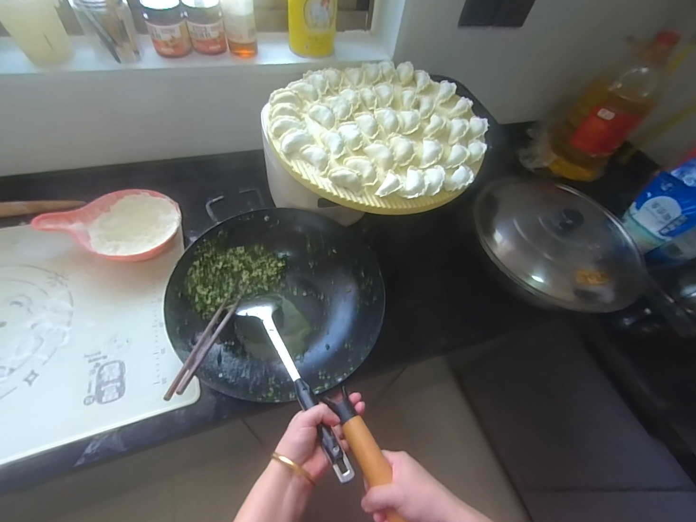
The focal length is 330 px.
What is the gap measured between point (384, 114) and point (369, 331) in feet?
1.291

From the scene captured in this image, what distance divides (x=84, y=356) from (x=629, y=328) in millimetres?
1092

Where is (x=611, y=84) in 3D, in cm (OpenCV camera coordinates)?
(61.9, -41.4, 76.4)

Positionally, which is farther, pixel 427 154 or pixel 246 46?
pixel 246 46

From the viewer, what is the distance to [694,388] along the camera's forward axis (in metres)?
0.652

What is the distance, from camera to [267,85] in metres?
0.868

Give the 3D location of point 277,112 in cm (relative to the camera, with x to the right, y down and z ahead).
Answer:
(-12.4, -25.9, 56.9)

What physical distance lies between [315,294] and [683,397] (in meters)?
0.786

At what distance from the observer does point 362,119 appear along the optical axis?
591 millimetres

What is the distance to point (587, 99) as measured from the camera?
0.813 metres

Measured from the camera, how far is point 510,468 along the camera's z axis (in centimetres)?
102.2

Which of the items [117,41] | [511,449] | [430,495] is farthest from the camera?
[511,449]

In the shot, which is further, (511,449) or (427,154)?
(511,449)

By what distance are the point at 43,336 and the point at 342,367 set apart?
19.26 inches

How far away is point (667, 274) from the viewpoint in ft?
2.323

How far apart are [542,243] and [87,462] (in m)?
0.815

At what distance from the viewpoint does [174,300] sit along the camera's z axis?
503mm

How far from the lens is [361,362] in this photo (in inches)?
18.88

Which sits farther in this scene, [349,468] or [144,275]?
[144,275]

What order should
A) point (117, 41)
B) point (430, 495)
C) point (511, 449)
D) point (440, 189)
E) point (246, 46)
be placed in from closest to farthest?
1. point (430, 495)
2. point (440, 189)
3. point (117, 41)
4. point (246, 46)
5. point (511, 449)

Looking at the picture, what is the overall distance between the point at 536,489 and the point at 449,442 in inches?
10.66

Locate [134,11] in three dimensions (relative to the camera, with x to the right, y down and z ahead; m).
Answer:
(-0.384, -0.449, 0.583)

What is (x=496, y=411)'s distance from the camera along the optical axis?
3.442 feet
